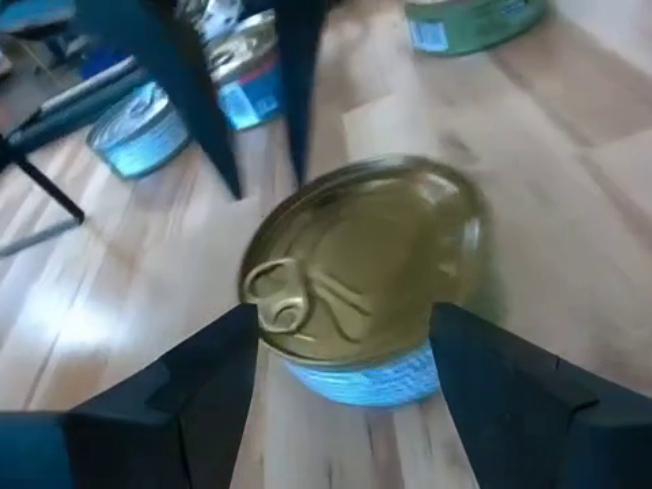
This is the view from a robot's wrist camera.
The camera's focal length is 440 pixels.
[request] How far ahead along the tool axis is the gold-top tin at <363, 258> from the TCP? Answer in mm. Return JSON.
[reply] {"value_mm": 34}
